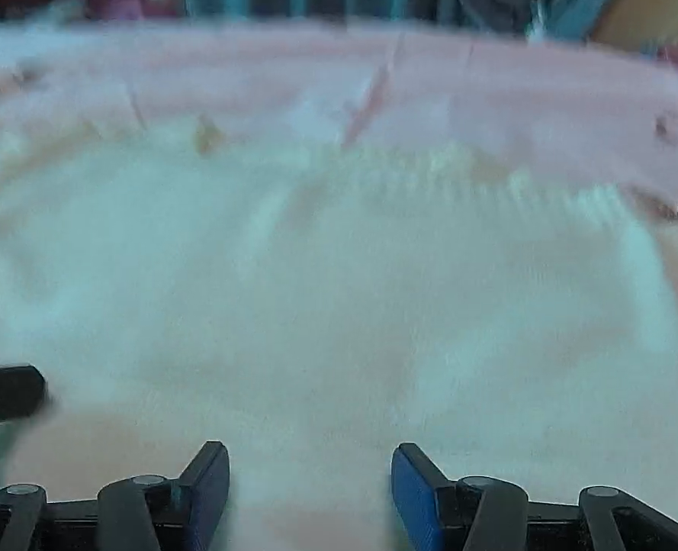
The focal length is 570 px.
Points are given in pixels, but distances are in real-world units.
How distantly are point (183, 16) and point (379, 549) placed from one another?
5.613 feet

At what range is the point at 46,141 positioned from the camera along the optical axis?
1.101ft

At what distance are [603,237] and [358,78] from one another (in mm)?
213

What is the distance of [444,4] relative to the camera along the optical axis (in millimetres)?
1345

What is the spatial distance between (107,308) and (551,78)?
0.357m

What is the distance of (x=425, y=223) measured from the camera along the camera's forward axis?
26.2cm

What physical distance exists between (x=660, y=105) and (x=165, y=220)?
37.4 cm

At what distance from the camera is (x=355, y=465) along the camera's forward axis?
0.169 metres

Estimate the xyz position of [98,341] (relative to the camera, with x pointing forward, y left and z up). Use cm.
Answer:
(20.7, 9.4, -2.5)

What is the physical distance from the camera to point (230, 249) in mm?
248

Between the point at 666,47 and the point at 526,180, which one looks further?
the point at 666,47

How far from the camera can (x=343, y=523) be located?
0.154 m

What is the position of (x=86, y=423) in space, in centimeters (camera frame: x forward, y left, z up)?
(17.8, 8.8, -5.1)

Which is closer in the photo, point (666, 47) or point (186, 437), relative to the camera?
point (186, 437)

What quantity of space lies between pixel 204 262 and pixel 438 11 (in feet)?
4.459

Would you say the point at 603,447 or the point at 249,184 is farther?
the point at 249,184

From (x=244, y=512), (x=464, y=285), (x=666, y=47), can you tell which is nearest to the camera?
(x=244, y=512)

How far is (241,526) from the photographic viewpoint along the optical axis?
6.03 inches

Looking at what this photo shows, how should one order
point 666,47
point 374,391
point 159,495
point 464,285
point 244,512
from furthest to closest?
point 666,47 → point 464,285 → point 374,391 → point 244,512 → point 159,495

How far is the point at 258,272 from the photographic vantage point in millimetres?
236

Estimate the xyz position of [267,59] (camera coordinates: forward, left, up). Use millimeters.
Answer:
(417, 54, 168)

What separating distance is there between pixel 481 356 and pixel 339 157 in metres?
0.152

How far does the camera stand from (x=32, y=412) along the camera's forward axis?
0.171m
